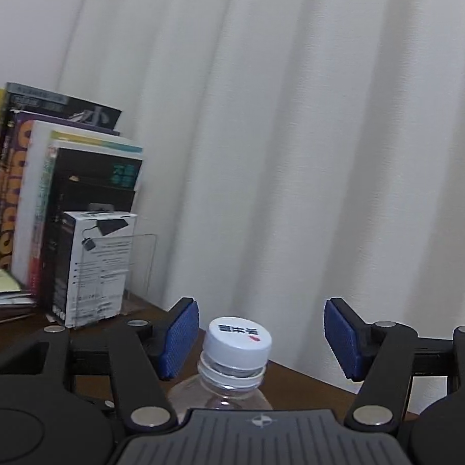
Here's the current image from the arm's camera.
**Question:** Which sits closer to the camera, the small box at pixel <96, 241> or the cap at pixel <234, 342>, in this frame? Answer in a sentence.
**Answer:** In this photo, of the small box at pixel <96, 241> and the cap at pixel <234, 342>, the one closer to the camera is the cap.

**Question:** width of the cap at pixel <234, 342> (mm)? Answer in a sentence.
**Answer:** The true width of the cap at pixel <234, 342> is 29 mm.

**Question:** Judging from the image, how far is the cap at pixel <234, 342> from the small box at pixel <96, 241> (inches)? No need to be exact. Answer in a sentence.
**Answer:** The distance of the cap at pixel <234, 342> from the small box at pixel <96, 241> is about 13 in.

